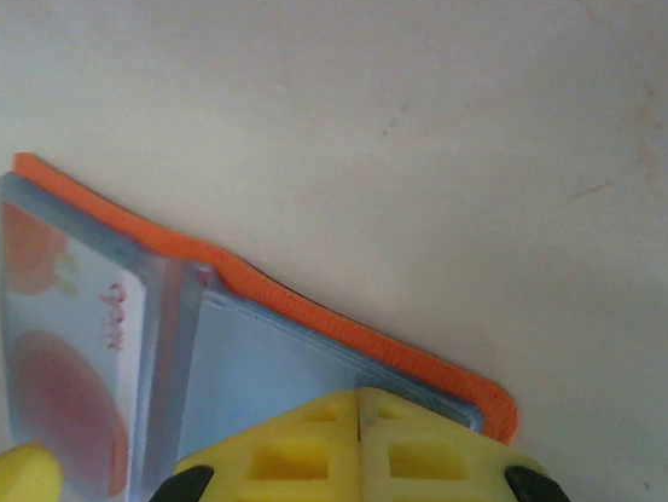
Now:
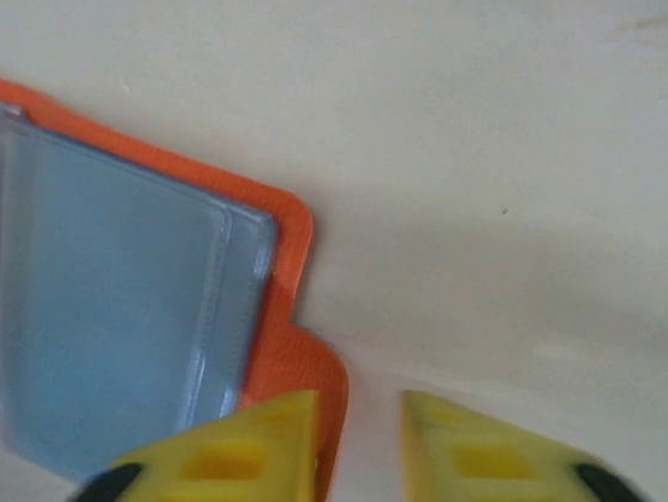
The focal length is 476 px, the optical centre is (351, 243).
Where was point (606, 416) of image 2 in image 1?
out of view
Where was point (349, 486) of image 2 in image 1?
out of view
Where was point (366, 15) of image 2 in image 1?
[526, 257]
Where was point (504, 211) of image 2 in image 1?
[648, 483]
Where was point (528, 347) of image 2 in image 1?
out of view
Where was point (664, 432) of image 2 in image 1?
out of view
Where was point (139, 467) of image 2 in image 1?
on the gripper
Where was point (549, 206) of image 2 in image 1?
out of view
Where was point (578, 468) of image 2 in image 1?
on the gripper
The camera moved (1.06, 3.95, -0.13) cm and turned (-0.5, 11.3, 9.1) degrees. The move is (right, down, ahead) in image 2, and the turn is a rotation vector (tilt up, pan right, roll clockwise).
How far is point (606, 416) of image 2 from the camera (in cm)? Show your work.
Same point in image 1: out of view, so can't triangulate
Depth ≈ 10.0 cm
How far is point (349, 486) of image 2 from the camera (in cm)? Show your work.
Same point in image 1: out of view, so can't triangulate
Depth ≈ 12.3 cm
